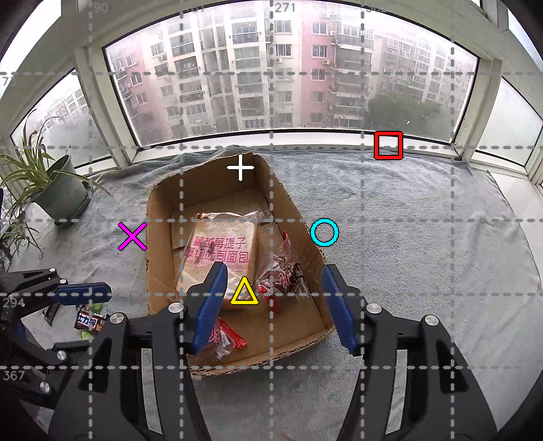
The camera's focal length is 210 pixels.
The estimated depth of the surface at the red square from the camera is 39.8 cm.
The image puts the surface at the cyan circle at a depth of 28.1 cm.
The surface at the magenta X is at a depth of 29.1 cm.
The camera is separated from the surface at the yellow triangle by 19.3 cm.
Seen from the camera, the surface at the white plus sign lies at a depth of 31.2 cm.
